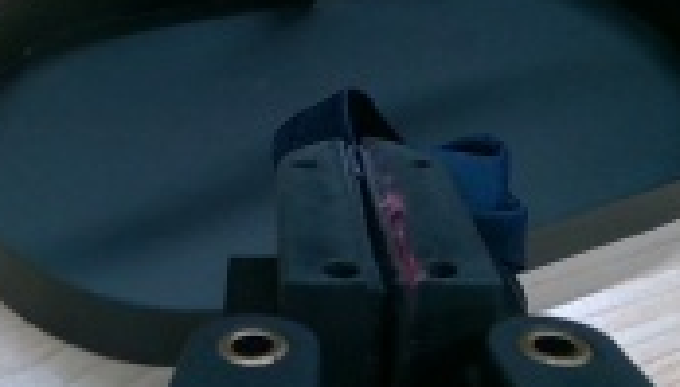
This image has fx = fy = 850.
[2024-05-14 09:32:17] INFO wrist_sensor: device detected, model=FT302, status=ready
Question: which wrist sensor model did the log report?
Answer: The log reports the wrist sensor model as FT302.

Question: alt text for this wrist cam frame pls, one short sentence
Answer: A dark two-jaw gripper holds a dark blue strap over a rounded tray on a light wood-look surface.

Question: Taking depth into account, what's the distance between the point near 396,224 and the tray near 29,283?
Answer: approximately 15.3 centimetres

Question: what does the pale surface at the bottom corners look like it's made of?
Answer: Light wood or wood-look laminate

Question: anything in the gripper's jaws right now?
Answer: A dark blue fabric-like strap

